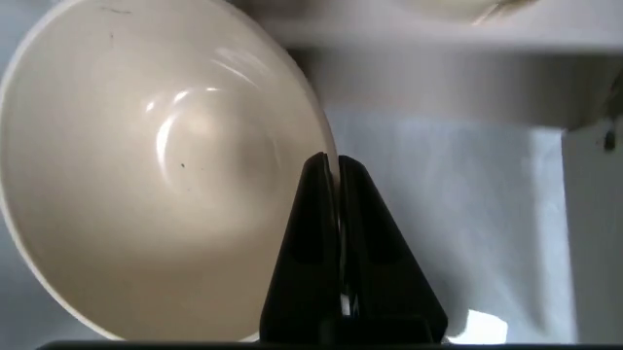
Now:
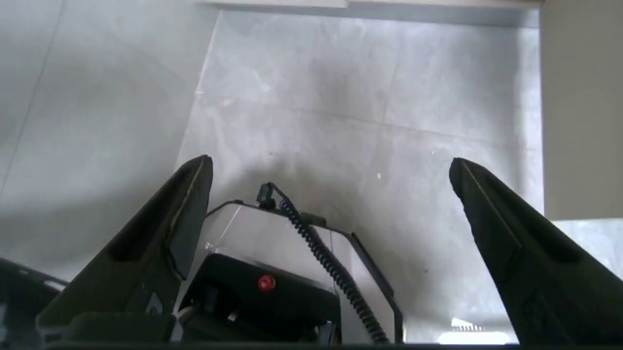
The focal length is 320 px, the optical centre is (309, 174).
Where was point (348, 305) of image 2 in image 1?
out of view
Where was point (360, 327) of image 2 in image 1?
out of view
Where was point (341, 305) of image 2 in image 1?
out of view
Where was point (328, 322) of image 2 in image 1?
out of view
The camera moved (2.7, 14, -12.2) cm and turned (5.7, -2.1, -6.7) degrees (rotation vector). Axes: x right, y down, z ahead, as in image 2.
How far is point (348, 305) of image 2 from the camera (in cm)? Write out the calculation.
Match in image 1: out of view, so can't triangulate
Depth by eye ≈ 50.3 cm
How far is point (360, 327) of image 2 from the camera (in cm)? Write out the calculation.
Match in image 1: out of view, so can't triangulate
Depth by eye ≈ 49.6 cm
